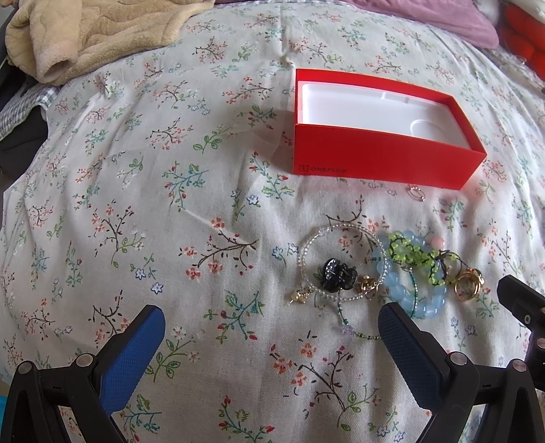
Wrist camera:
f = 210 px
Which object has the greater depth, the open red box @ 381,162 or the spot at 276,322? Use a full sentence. For the open red box @ 381,162 versus the spot at 276,322, the deeper object is the open red box @ 381,162.
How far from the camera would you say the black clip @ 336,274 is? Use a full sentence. The distance between the lens and the black clip @ 336,274 is 169 millimeters.
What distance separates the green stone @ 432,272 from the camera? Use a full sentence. Measured from the camera, the green stone @ 432,272 is 168 millimeters away.
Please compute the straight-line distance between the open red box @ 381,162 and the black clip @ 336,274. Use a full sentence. The straight-line distance between the open red box @ 381,162 and the black clip @ 336,274 is 102 millimeters.
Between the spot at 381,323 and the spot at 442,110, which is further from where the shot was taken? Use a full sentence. Of the spot at 442,110 and the spot at 381,323, the more remote from the camera is the spot at 442,110.
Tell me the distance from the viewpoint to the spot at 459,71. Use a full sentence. From the lens, the spot at 459,71 is about 283 millimeters away.
